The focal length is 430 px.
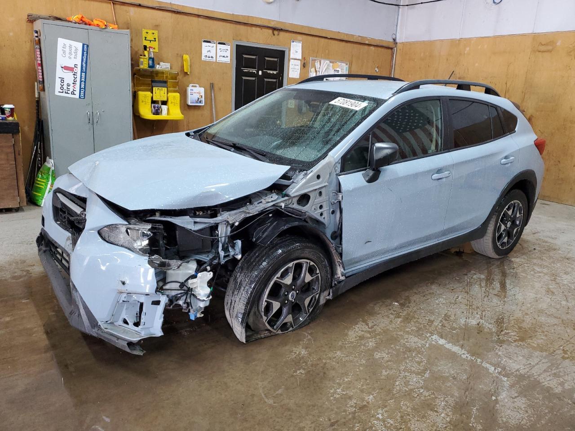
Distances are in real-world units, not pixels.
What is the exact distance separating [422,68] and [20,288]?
7601 millimetres

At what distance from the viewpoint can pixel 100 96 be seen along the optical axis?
5133 millimetres

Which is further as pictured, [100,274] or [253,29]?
[253,29]

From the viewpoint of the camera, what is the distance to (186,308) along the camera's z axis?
217 cm

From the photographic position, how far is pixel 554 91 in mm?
6430

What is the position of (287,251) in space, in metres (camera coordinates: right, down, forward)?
(0.00, 0.20, 2.38)

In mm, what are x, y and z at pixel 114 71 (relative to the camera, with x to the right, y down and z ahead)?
(-2050, -1714, 5141)

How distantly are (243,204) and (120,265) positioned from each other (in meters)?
0.70

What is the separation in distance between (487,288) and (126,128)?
439 cm

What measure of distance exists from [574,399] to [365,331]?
1.13 metres

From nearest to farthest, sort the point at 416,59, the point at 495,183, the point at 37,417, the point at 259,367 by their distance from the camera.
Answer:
the point at 37,417 → the point at 259,367 → the point at 495,183 → the point at 416,59

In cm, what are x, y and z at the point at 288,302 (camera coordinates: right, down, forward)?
(0, 51, 252)

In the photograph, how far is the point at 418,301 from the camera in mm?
3178

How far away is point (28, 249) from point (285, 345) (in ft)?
8.28

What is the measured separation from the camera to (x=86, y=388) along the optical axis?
2.12 meters

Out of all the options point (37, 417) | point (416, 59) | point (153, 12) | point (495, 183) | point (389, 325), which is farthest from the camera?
point (416, 59)

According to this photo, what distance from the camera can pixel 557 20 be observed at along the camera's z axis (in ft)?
20.7

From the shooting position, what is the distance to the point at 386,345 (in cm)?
261

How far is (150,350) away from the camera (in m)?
2.44

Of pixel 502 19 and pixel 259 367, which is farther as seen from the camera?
pixel 502 19

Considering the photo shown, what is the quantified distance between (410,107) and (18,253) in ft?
10.8

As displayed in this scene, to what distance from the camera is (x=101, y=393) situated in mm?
2088

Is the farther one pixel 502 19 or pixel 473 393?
pixel 502 19
